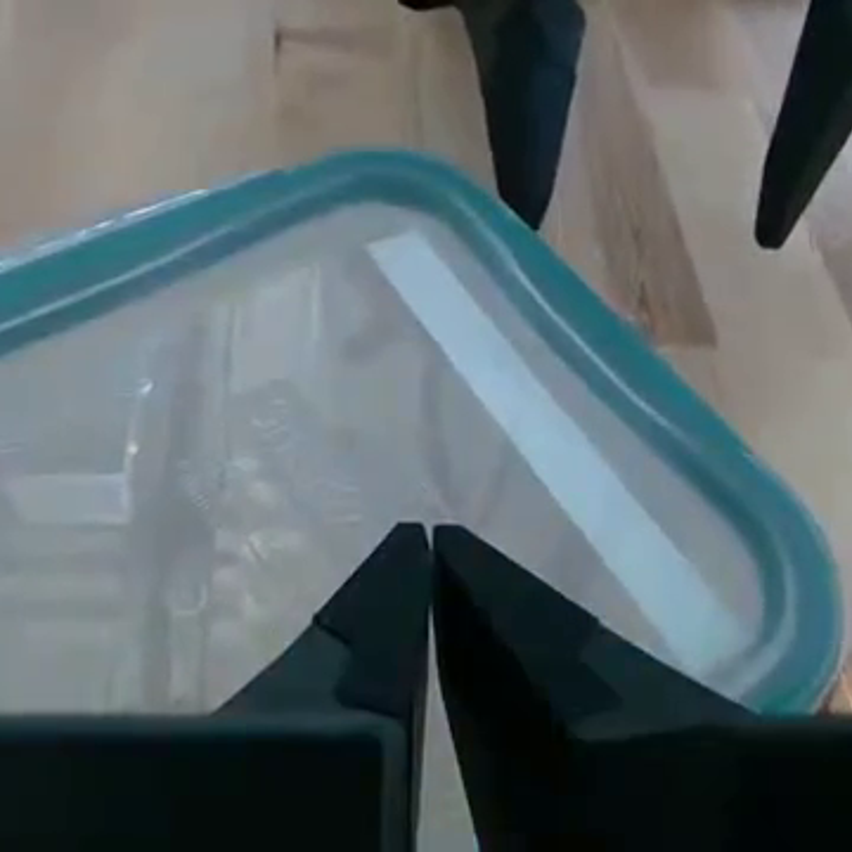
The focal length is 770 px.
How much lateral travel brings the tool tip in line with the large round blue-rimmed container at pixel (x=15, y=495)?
88 millimeters to the left
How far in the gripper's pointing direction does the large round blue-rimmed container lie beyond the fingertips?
57 millimeters
